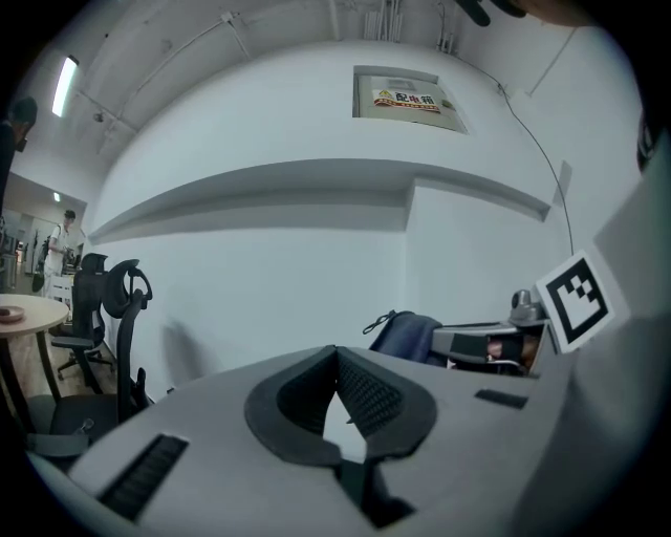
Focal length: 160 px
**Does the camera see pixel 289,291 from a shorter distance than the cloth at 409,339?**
no

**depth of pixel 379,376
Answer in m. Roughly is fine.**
0.07 m

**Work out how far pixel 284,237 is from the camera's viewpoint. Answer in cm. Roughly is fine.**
56 cm

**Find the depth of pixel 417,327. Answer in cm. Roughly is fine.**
16 cm

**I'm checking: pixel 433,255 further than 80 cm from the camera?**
no

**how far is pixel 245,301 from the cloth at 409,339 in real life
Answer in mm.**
584 mm

